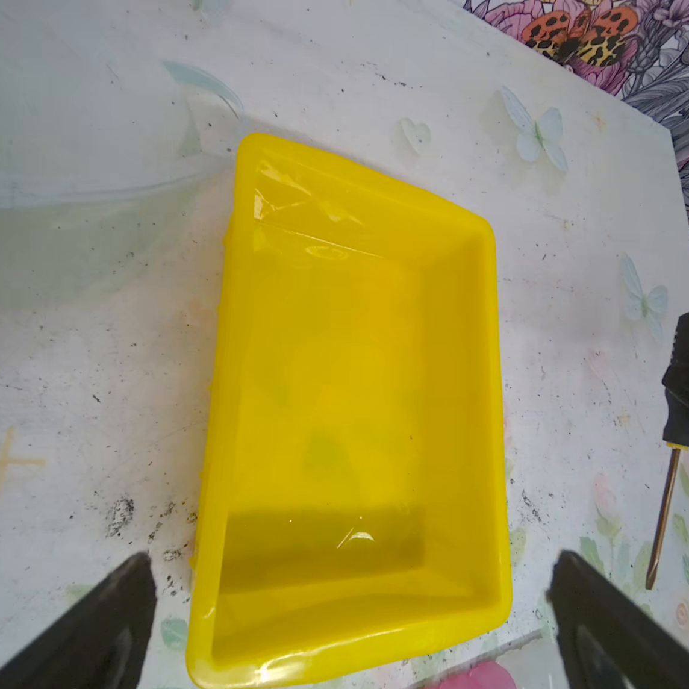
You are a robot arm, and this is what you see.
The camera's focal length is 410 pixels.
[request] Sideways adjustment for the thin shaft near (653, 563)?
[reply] 0.289 meters to the right.
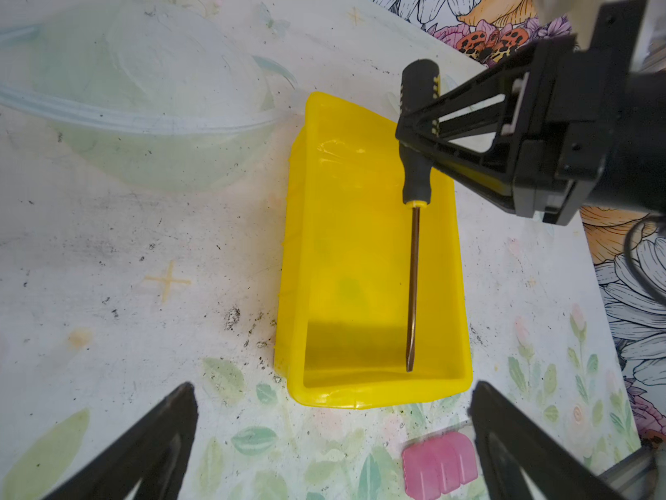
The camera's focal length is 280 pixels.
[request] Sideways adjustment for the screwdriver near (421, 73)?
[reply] 0.056 meters to the right.
